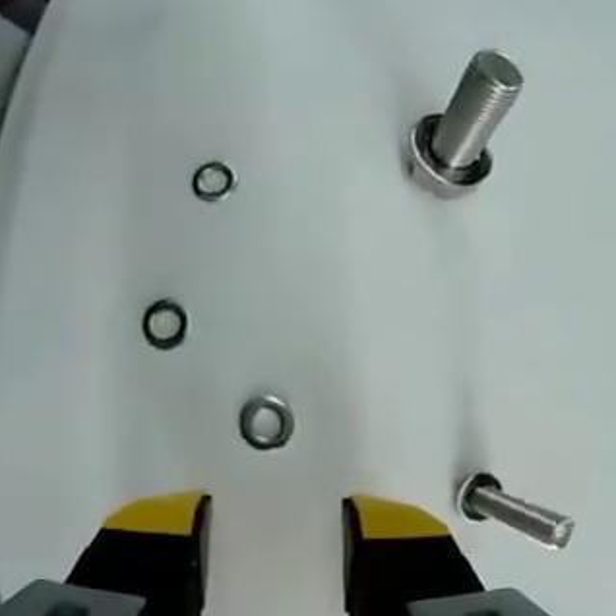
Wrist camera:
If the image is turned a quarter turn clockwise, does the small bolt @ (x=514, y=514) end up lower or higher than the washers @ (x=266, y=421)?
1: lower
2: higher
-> 1: lower
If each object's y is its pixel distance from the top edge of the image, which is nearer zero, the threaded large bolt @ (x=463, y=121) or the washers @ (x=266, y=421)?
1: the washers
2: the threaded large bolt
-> 2: the threaded large bolt
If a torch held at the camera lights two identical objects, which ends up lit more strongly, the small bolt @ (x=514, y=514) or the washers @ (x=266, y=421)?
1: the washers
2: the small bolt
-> 2: the small bolt
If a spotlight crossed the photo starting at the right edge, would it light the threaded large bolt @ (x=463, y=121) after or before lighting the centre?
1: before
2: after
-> 1: before
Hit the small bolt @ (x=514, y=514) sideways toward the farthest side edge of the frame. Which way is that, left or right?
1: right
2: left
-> 2: left
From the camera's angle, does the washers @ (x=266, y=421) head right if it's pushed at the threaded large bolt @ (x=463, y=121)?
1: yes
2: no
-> 1: yes
